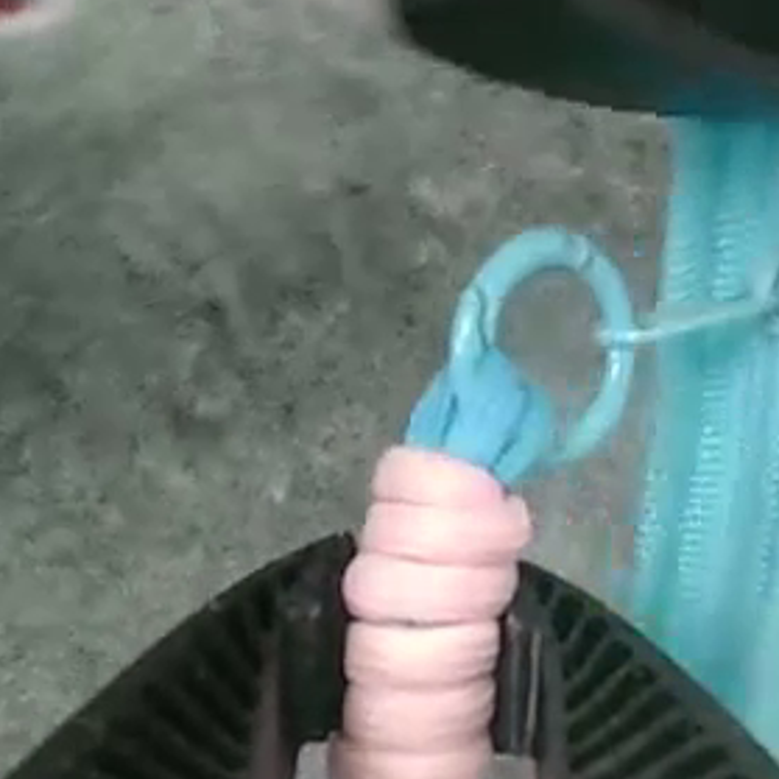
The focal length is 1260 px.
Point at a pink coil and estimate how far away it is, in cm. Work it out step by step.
Location: (431, 579)
Edges: (348, 648), (492, 669)
Size in pixels = √((492 - 348)² + (669 - 648)²) = 146 px
Real size ≈ 1.4 cm
Depth = focal length · real size / size in pixels = 1260 · 1.4 / 146 = 12.1 cm
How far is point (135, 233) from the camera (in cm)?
23.5
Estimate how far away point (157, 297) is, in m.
0.235
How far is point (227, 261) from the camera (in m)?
0.238
